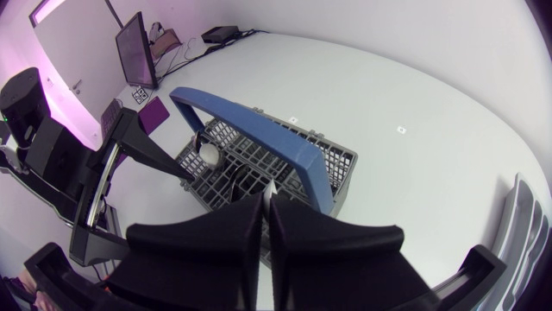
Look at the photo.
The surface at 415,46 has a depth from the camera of 38.2 cm.
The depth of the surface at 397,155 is 30.1 cm.
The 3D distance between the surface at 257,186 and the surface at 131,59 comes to 112.0 cm.
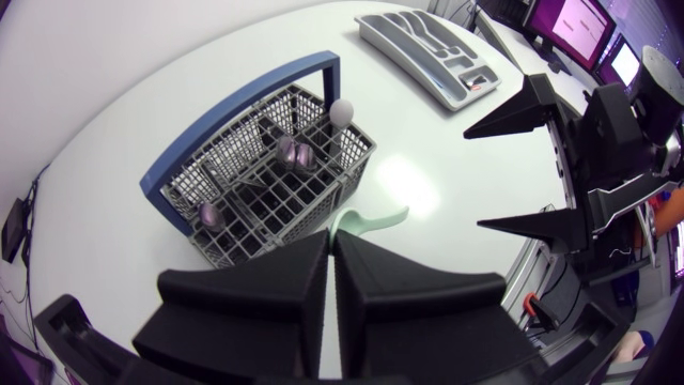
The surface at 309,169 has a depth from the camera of 24.6 cm.
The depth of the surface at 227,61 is 51.0 cm.
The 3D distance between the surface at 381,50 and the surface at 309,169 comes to 45.9 cm.
